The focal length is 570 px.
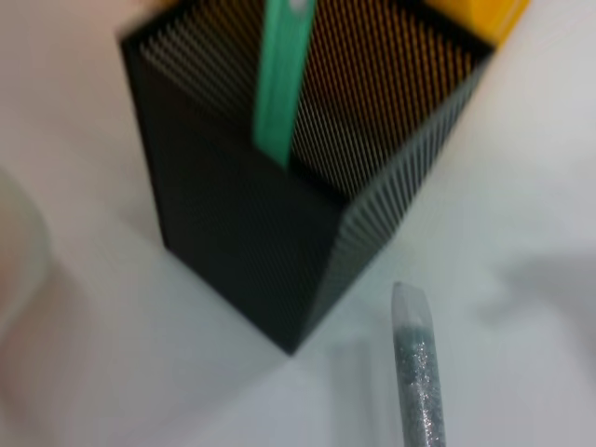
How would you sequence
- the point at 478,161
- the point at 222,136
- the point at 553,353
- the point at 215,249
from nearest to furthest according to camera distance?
the point at 222,136
the point at 215,249
the point at 553,353
the point at 478,161

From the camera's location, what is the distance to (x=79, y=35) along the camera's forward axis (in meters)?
0.29

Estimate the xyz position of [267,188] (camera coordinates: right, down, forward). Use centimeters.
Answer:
(-0.6, -0.9, 14.3)

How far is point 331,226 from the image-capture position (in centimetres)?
13.5

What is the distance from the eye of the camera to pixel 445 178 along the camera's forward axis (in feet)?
0.89

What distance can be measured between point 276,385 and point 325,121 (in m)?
0.10

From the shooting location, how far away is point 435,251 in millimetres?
253

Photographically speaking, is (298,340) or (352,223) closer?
(352,223)

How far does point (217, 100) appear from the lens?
0.635 ft

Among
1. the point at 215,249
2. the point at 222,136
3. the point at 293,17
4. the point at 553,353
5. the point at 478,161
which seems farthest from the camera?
the point at 478,161

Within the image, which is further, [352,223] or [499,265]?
[499,265]

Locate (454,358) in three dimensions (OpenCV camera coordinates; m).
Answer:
(0.066, 0.054, 0.232)

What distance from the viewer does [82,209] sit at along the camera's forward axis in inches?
9.61

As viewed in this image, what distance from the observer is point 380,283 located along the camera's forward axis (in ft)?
0.80

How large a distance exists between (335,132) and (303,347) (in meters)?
0.09

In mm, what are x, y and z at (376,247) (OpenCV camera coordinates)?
(34, 8, 223)

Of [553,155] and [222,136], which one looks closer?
[222,136]

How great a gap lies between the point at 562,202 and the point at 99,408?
223 mm

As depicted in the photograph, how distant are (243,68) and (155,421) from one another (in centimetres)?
13.0

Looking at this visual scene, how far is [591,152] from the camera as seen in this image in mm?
288

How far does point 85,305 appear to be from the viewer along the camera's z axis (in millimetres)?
225

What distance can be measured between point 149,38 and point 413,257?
0.15 meters

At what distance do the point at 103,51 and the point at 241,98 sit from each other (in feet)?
0.38
